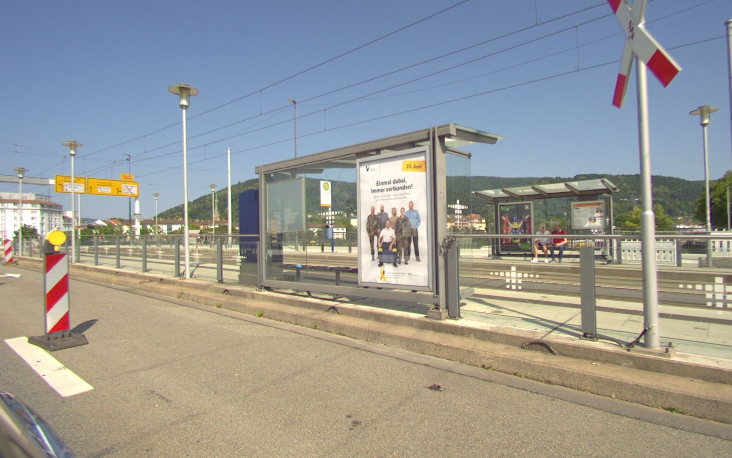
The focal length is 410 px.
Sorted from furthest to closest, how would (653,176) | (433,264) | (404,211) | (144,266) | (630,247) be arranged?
1. (630,247)
2. (144,266)
3. (404,211)
4. (433,264)
5. (653,176)

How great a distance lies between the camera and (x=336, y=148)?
6.32 m

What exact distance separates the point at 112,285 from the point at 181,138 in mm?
4824

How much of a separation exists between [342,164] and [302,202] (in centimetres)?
151

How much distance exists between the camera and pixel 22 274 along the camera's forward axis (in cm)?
1541

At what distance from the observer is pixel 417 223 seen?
538cm

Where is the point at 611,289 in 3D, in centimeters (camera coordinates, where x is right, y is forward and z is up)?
(495, 832, -119)

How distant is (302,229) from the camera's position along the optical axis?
6.85 meters

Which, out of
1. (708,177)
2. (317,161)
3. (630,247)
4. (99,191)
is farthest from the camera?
(99,191)

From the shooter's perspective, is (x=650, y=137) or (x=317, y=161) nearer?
(x=650, y=137)

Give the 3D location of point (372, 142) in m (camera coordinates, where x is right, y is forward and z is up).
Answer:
(0.09, 5.85, 1.21)

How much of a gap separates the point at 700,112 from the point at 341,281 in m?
11.6

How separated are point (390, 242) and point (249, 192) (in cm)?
383

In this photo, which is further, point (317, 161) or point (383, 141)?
point (317, 161)

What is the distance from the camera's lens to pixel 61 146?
1508cm

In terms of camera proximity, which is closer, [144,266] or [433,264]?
[433,264]

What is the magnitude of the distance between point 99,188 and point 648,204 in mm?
58322

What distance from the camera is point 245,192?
833 cm

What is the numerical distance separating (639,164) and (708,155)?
36.0 feet

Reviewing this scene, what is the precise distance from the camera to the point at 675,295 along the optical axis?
762 cm

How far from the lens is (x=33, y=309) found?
25.8 ft

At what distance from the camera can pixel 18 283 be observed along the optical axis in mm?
12179

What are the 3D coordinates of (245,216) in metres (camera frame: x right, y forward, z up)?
(-2.48, 8.33, 0.24)
